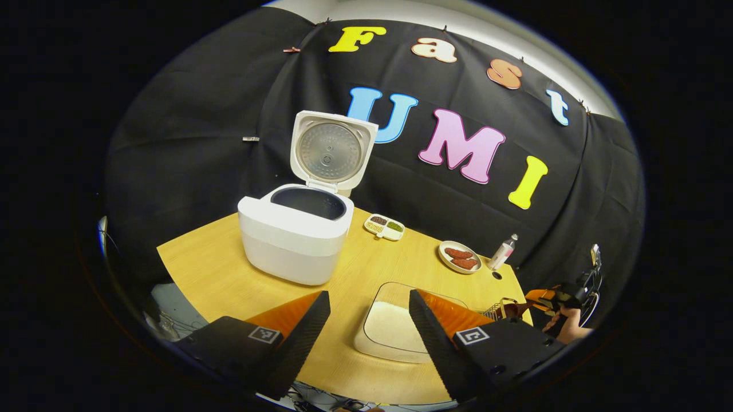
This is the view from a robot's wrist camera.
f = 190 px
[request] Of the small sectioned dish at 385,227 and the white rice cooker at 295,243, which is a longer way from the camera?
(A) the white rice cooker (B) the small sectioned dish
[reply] B
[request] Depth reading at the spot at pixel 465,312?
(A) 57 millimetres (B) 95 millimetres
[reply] B
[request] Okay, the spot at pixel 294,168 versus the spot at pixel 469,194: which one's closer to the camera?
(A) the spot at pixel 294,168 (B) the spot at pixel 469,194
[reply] A
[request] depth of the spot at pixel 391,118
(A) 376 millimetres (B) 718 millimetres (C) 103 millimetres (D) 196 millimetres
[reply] B
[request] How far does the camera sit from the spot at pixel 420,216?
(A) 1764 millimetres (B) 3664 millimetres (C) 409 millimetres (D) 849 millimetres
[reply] D
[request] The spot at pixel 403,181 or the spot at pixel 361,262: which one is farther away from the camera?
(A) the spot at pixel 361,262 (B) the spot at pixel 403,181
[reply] B
